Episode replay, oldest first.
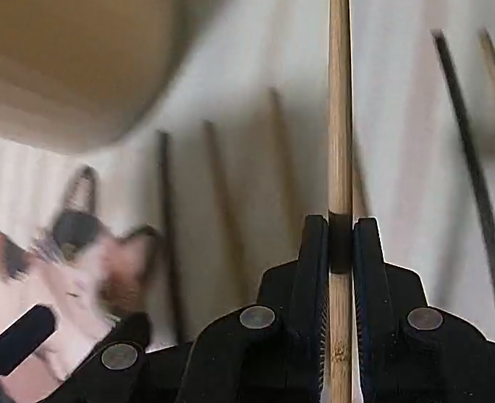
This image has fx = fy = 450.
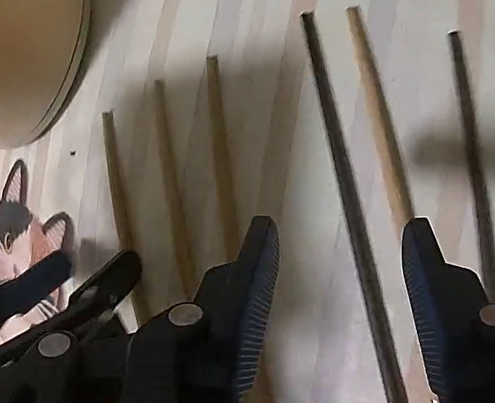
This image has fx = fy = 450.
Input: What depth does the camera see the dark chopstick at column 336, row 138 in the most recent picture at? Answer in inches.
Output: Approx. 7.6 inches
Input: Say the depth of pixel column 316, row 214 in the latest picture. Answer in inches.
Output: Approx. 7.8 inches
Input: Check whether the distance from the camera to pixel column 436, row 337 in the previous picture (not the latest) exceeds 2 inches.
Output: Yes
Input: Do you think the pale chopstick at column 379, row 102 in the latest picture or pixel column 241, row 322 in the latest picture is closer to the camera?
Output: Pixel column 241, row 322 in the latest picture
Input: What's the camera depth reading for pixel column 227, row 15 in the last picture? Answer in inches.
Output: Approx. 8.7 inches
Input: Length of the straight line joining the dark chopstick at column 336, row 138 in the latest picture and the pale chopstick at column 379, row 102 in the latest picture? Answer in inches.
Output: Approx. 1.0 inches
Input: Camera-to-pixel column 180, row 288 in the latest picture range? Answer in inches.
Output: Approx. 9.2 inches
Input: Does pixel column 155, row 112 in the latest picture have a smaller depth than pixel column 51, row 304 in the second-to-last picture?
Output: Yes
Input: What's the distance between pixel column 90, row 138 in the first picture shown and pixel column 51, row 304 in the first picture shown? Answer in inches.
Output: Approx. 5.4 inches
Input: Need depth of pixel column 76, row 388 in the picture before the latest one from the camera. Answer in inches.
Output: Approx. 2.7 inches
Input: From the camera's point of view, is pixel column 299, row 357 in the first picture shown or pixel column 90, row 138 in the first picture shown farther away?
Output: Pixel column 90, row 138 in the first picture shown
